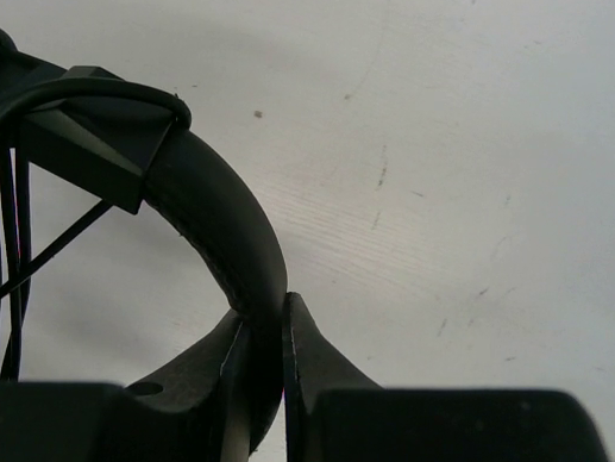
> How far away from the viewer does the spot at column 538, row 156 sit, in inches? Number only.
15.5
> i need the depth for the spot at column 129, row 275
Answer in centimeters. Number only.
37.0
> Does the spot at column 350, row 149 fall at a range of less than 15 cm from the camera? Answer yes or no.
No.
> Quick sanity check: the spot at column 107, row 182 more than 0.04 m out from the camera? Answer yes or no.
Yes.
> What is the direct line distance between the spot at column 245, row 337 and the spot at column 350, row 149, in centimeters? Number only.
29.1
